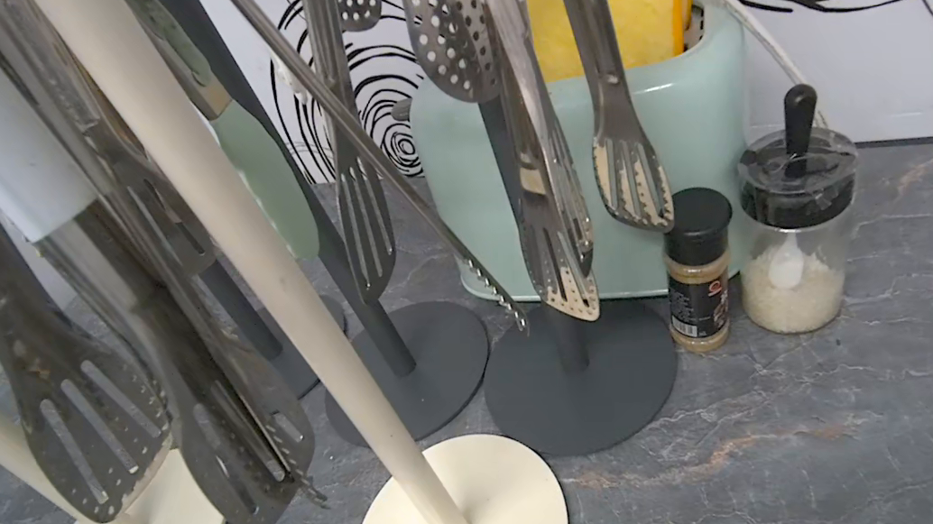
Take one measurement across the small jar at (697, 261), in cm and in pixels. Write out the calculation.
Real size ~ 10.6 cm
Opposite edges: (696, 351), (698, 188)
Apparent size = sqrt((698 - 696)**2 + (351 - 188)**2) = 163 px
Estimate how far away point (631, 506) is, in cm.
36.2
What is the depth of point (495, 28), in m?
0.216
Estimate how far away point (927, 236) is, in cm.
42.7
